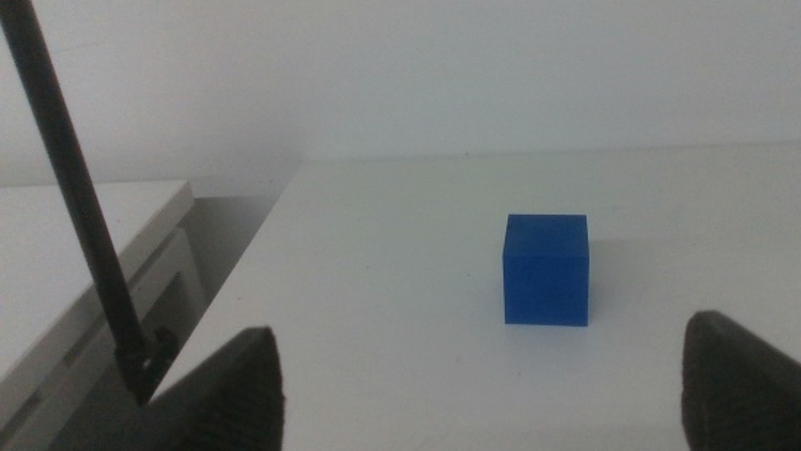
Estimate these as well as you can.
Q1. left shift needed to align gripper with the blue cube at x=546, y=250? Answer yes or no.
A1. No.

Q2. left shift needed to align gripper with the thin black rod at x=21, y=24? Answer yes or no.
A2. Yes.

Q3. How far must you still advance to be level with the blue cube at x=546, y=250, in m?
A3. 0.252 meters.

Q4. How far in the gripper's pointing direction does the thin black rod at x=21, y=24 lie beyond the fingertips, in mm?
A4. 286 millimeters.

